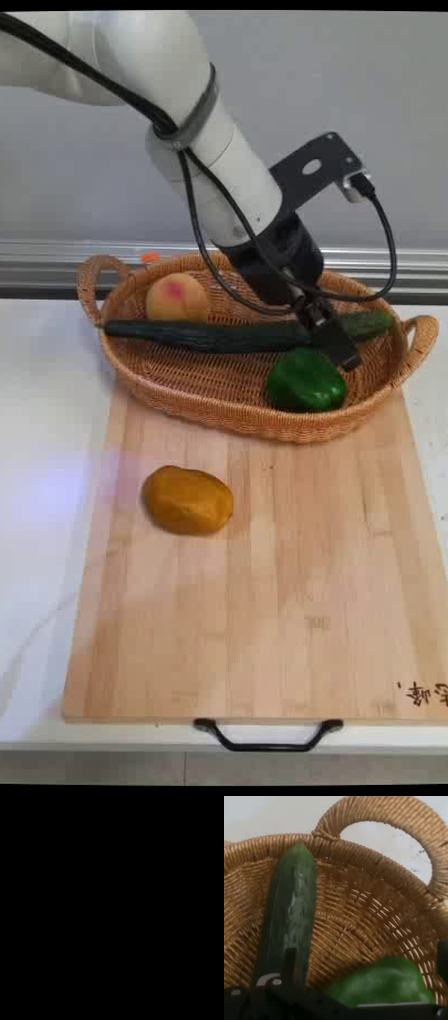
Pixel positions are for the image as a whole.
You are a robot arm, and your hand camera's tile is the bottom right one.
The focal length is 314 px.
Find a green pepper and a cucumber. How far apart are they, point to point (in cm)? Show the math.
Green pepper: pixel (386, 982), depth ≈ 21.9 cm
Cucumber: pixel (293, 902), depth ≈ 21.2 cm
Difference in the image plane ≈ 8.5 cm
Depth difference = 21.9 - 21.2 = 0.7 cm
Straight-line distance = √(difference in the image plane² + depth difference²) = √(8.5² + 0.7²) = 8.5 cm
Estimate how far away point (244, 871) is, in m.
0.281
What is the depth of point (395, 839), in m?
0.326
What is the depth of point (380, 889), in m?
0.280
